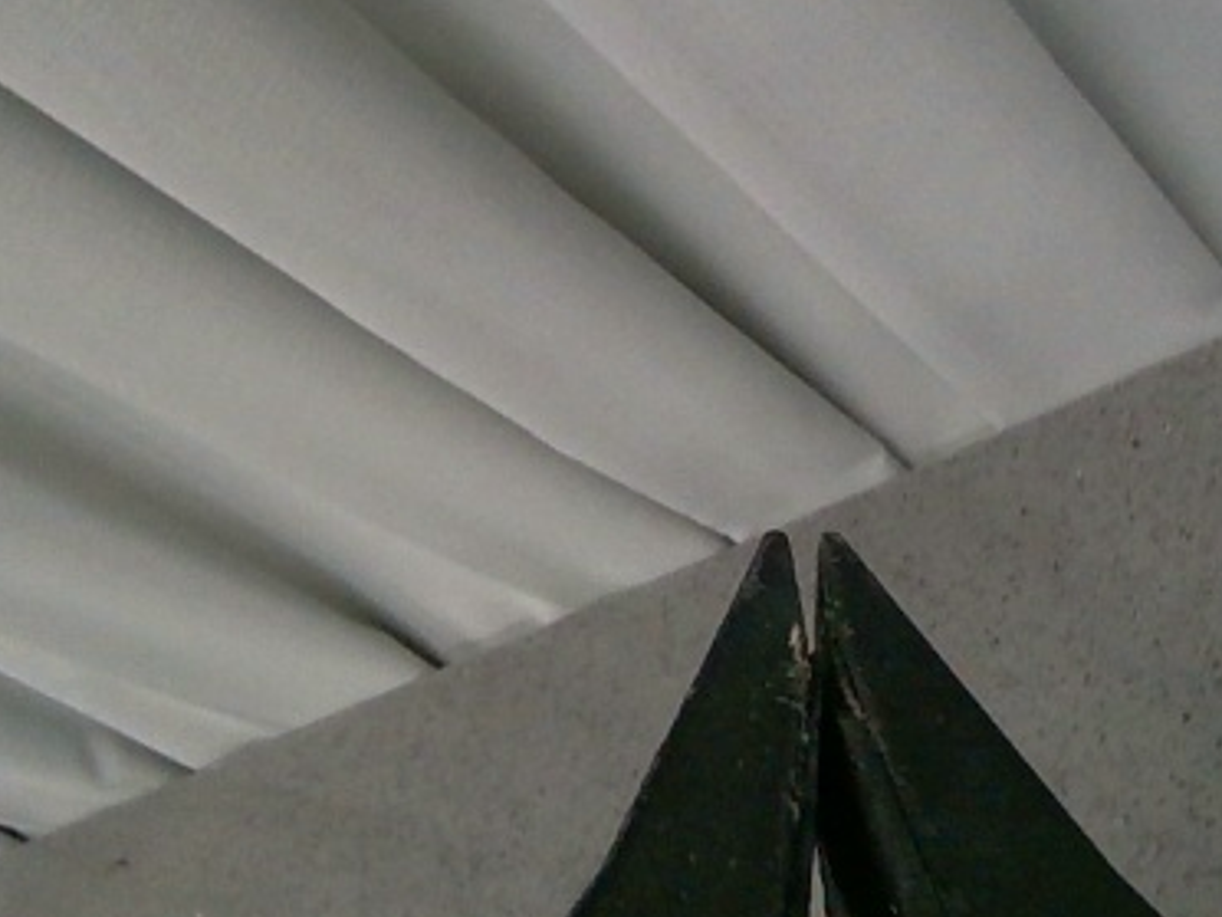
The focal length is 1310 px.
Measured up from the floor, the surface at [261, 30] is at twenty-nine centimetres.
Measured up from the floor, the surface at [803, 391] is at six centimetres.
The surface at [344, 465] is fifteen centimetres above the floor.
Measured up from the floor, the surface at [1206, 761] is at zero centimetres.
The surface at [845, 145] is seventeen centimetres above the floor.
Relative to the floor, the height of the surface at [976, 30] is seventeen centimetres.
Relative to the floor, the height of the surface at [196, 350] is twenty-three centimetres.
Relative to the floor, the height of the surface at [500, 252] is twenty centimetres.
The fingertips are thirty-two centimetres off the floor.
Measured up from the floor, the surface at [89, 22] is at thirty-three centimetres.
